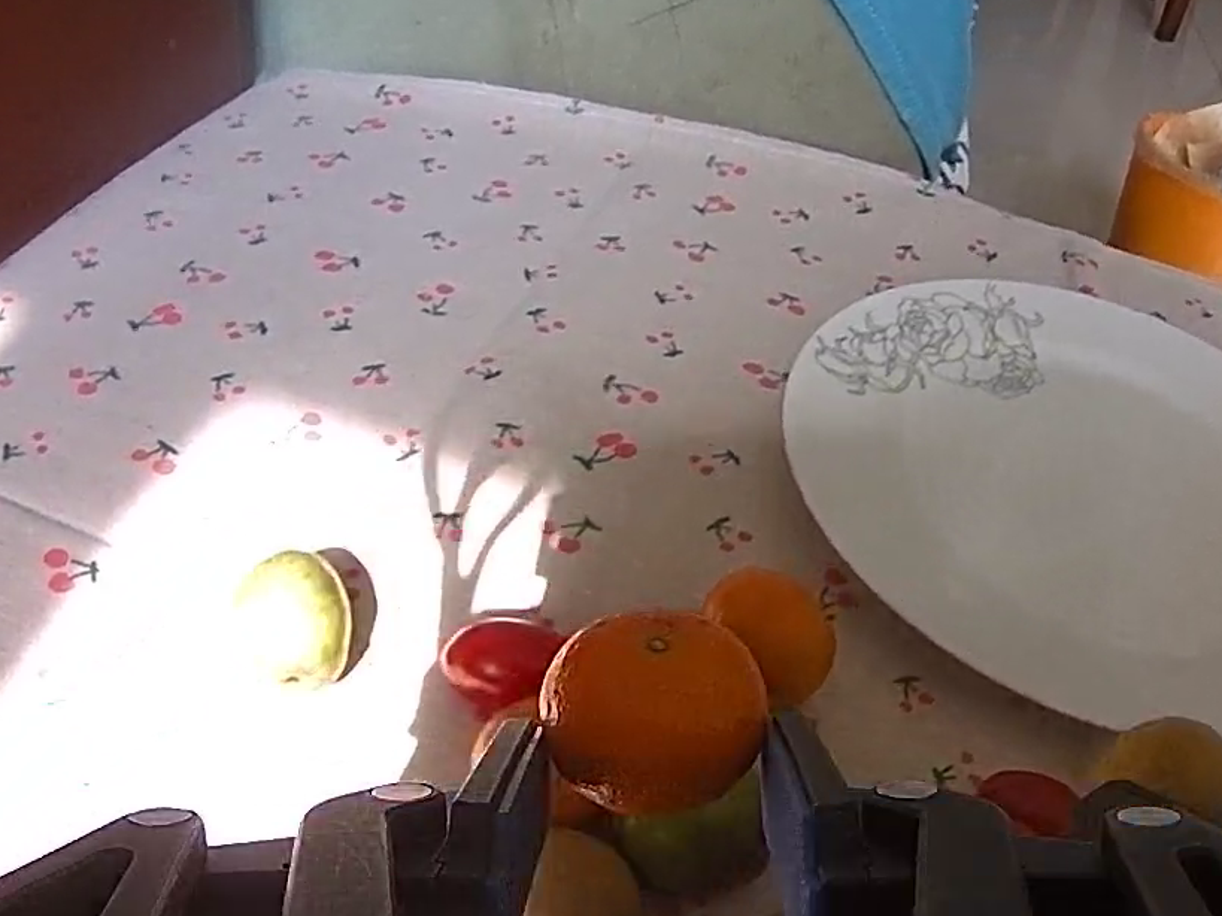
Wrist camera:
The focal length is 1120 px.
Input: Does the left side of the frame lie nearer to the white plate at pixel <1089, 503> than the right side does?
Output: no
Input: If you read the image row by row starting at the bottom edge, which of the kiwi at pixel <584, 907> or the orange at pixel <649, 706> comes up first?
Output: the kiwi
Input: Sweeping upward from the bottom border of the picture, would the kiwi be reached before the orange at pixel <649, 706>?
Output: yes
